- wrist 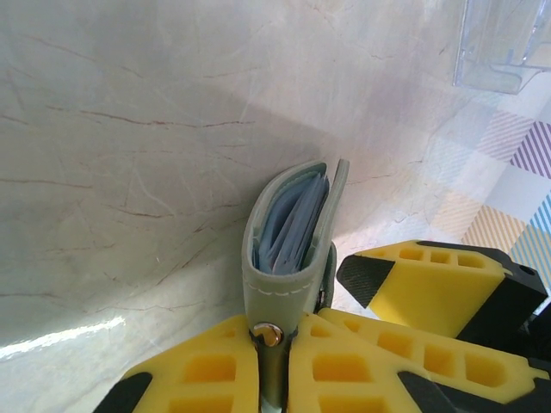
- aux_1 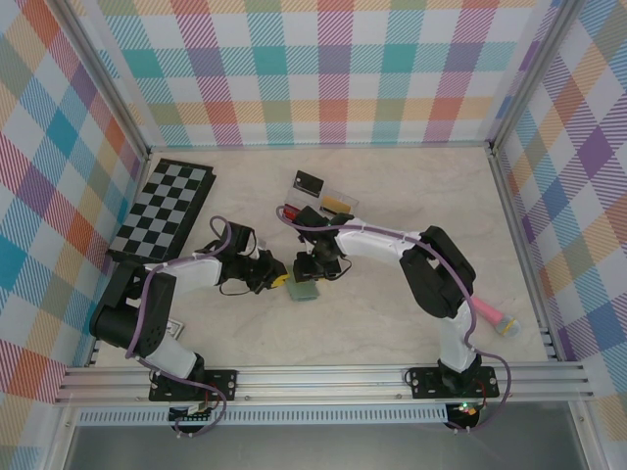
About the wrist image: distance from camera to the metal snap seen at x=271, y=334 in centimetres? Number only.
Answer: 7.5
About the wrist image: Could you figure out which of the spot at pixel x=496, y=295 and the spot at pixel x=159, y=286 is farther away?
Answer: spot at pixel x=496, y=295
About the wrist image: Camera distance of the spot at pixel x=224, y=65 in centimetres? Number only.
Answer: 7.7
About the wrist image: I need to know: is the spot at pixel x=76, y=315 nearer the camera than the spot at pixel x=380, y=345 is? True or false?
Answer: True
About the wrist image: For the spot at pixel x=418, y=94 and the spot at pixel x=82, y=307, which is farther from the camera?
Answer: spot at pixel x=418, y=94
